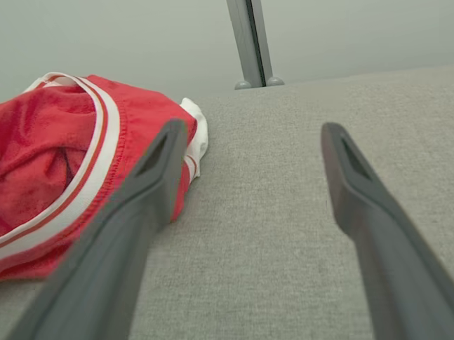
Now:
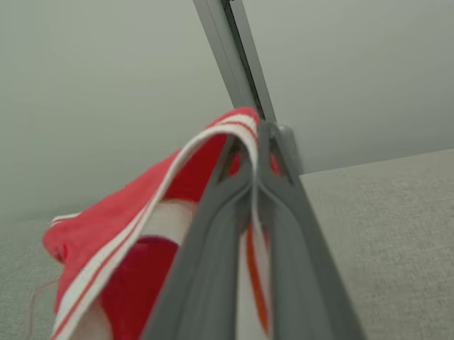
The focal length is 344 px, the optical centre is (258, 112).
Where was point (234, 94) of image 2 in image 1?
[241, 48]
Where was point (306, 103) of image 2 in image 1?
[297, 60]
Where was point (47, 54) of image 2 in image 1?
[99, 1]
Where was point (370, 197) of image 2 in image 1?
[331, 85]
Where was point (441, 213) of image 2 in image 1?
[373, 88]
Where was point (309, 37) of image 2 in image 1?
[303, 4]
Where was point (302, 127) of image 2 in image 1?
[293, 81]
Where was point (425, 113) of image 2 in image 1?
[391, 76]
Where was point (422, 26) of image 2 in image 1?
[389, 2]
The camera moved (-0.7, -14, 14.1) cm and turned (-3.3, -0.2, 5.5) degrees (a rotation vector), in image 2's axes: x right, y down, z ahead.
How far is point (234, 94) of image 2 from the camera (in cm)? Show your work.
Same point in image 1: (241, 48)
Lens distortion: small
Without the rotation = (241, 48) rotated by (3.3, 0.2, -5.5) degrees = (235, 29)
Parallax in y = 29 - 94 = -65 px
Pixels from centre = 29 - 112 = -83 px
Depth = (focal length · move down - pixels from centre · move ahead) / parallax = (344 · (-14) - (-83) · 14.1) / (-65) = (-4816 - (-1170.3)) / (-65) = -3645.7 / (-65) = 56.1 cm
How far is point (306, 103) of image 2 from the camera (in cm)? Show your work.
Same point in image 1: (297, 60)
Lens distortion: small
Without the rotation = (297, 60) rotated by (3.3, 0.2, -5.5) degrees = (292, 36)
Parallax in y = 36 - 103 = -67 px
Pixels from centre = 36 - 112 = -76 px
Depth = (focal length · move down - pixels from centre · move ahead) / parallax = (344 · (-14) - (-76) · 14.1) / (-67) = (-4816 - (-1071.6)) / (-67) = -3744.4 / (-67) = 55.9 cm
